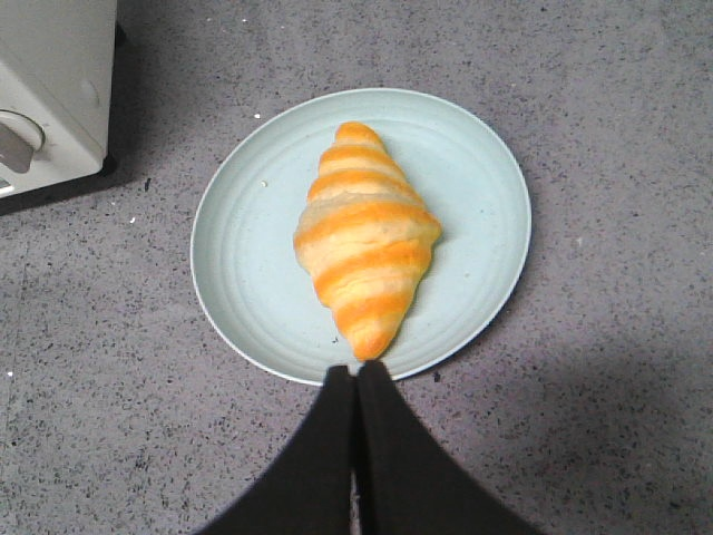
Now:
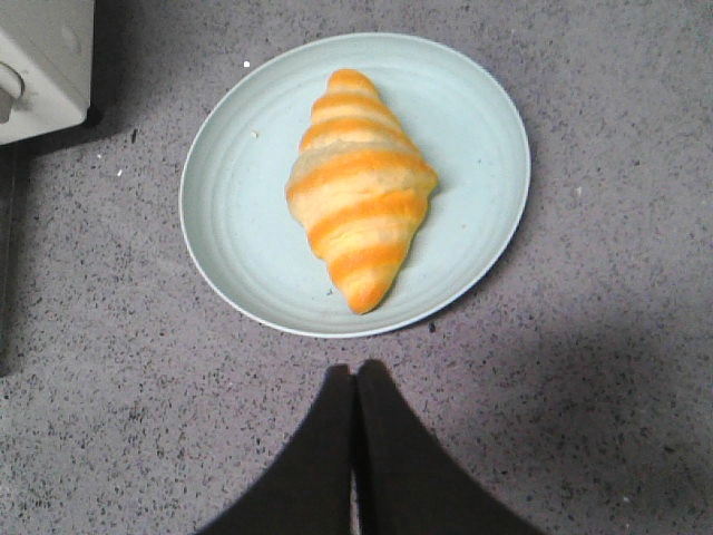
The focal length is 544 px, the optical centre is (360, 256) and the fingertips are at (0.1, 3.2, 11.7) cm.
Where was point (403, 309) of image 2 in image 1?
[408, 358]
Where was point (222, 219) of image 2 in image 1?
[231, 266]
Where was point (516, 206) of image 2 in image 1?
[518, 256]
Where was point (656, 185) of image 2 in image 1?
[655, 236]
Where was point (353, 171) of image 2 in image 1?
[359, 221]
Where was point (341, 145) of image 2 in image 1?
[348, 196]
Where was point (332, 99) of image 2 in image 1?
[339, 152]
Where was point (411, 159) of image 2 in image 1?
[415, 211]
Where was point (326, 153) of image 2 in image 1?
[334, 204]
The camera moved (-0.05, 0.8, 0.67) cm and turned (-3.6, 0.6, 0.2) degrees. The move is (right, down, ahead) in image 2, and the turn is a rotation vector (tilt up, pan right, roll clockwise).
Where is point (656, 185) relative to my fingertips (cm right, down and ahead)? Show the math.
Match in image 1: (655, 236)
Lens distortion: small
Corrected for the turn = (655, 236) rotated by (3.6, -0.6, -0.2) degrees = (649, 201)
Shift in y = 201 - 185 = 16 px
Pixels from centre = 201 - 256 = -55 px
Depth = (focal length * move down - pixels from centre * move ahead) / shift = (544 * 0.8 - (-55) * 0.67) / 16 = (435.2 - (-36.85)) / 16 = 472.05 / 16 = 29.5 cm
Right of the camera ~ 15.9 cm
Down from the camera ~ -3.8 cm
From the fingertips = (right, down, depth) - fingertips = (15.9, -3.8, 29.5) - (0.1, 3.2, 11.7) = (15.8, -7.0, 17.8) cm
Between the fingers? no
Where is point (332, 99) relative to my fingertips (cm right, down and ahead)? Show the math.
Match in image 1: (339, 152)
Lens distortion: small
Corrected for the turn = (339, 152) rotated by (3.6, -0.6, -0.2) degrees = (333, 116)
Shift in y = 116 - 99 = 17 px
Pixels from centre = 116 - 256 = -140 px
Depth = (focal length * move down - pixels from centre * move ahead) / shift = (544 * 0.8 - (-140) * 0.67) / 17 = (435.2 - (-93.8)) / 17 = 529 / 17 = 31.1 cm
Right of the camera = (x - centre x) * depth / focal length = (332 - 360) * 31.1 / 544 = -1.6 cm
Down from the camera = (y - centre y) * depth / focal length = (99 - 256) * 31.1 / 544 = -9.0 cm
From the fingertips = (right, down, depth) - fingertips = (-1.6, -9.0, 31.1) - (0.1, 3.2, 11.7) = (-1.7, -12.2, 19.4) cm
Between the fingers? no
